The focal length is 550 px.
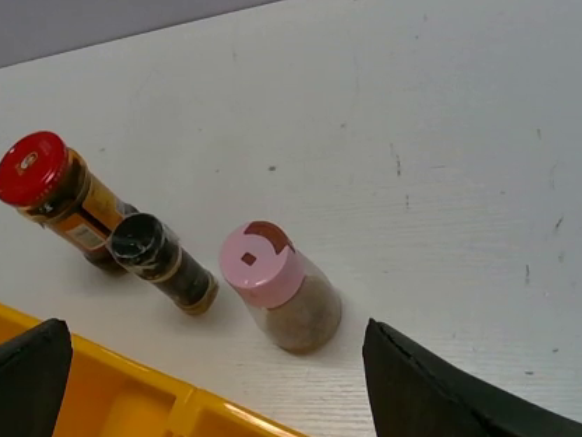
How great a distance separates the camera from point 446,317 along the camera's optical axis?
15.42 inches

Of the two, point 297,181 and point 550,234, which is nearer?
point 550,234

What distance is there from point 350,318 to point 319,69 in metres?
0.258

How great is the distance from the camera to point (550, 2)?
0.504 meters

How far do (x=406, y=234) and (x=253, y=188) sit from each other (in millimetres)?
146

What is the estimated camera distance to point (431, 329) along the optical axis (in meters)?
0.391

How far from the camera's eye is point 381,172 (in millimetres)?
468

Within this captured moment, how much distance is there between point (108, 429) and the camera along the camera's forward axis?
421 millimetres

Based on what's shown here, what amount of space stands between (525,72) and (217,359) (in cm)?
34.2

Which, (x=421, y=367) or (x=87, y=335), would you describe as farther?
(x=87, y=335)

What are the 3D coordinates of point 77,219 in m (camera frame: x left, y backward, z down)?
(0.172, -0.430, 0.000)

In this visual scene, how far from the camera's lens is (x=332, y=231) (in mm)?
454

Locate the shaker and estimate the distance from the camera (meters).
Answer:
(281,285), 0.335 meters

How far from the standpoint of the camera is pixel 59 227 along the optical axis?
431mm

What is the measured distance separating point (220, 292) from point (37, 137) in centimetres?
19.1

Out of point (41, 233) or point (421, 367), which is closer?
point (421, 367)

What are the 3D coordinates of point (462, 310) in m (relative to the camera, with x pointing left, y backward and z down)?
(-0.120, -0.391, 0.065)

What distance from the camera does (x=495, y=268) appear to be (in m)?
0.400
